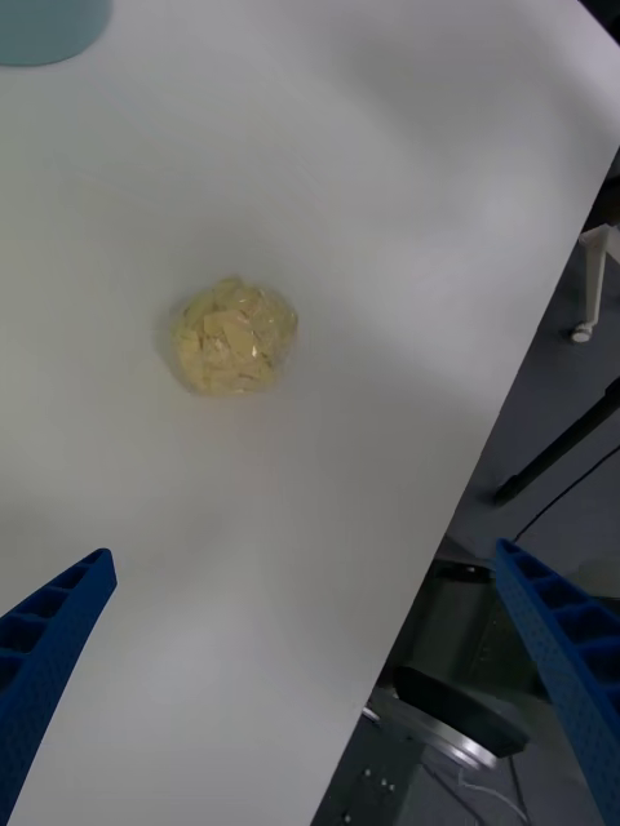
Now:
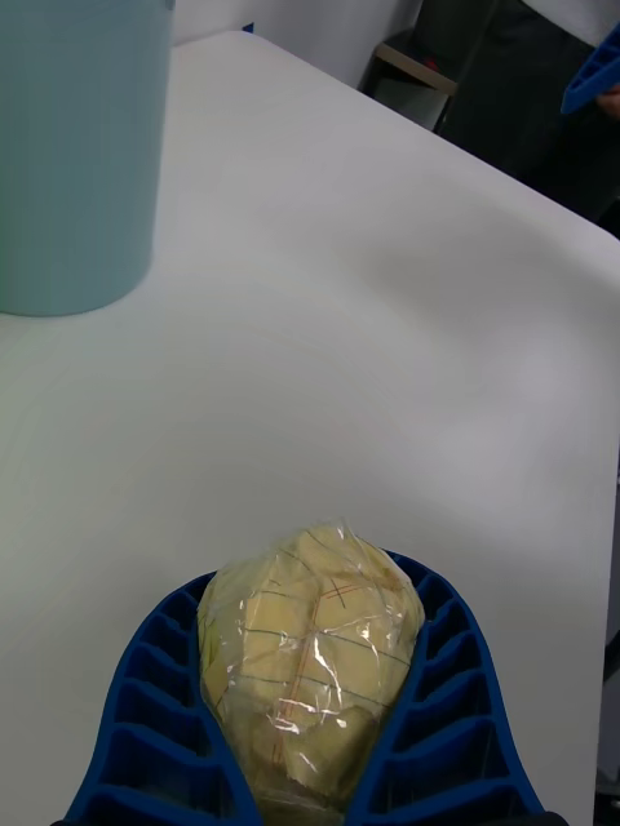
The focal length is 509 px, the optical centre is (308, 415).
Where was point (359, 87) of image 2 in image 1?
out of view
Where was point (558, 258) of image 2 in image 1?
[562, 85]
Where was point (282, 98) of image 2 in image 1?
out of view
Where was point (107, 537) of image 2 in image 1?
[61, 301]
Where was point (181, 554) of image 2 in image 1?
[128, 325]
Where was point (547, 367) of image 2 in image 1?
[509, 205]
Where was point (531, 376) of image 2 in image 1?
[490, 212]
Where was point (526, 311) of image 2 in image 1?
[507, 142]
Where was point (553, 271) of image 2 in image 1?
[551, 100]
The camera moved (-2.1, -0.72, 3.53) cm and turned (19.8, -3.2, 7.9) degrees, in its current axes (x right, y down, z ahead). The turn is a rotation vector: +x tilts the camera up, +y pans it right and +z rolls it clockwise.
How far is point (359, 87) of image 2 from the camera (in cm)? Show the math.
In image 1: out of view, so can't triangulate
Depth ≈ 120.7 cm
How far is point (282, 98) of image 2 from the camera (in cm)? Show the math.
In image 1: out of view, so can't triangulate
Depth ≈ 59.1 cm
